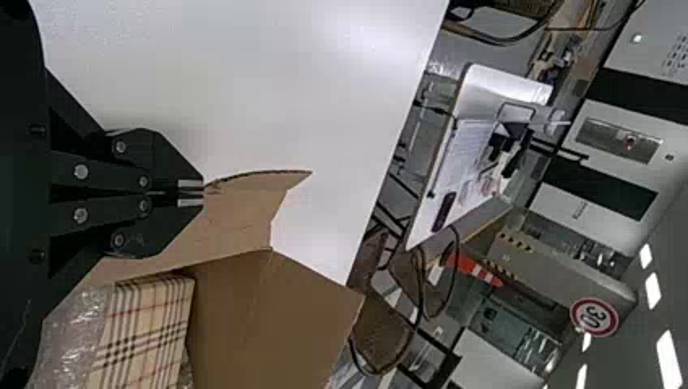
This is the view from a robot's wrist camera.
real distance the surface at (570, 136) to the surface at (633, 188) (centimeters): 173
estimated depth of the surface at (533, 276) (centimeters): 733
estimated depth of the surface at (635, 88) (centimeters): 751
the surface at (580, 303) → the surface at (645, 161) length (centimeters): 558
the surface at (645, 161) distance to camera (centimeters): 757
larger camera distance the surface at (580, 303) or the surface at (570, 136): surface at (570, 136)
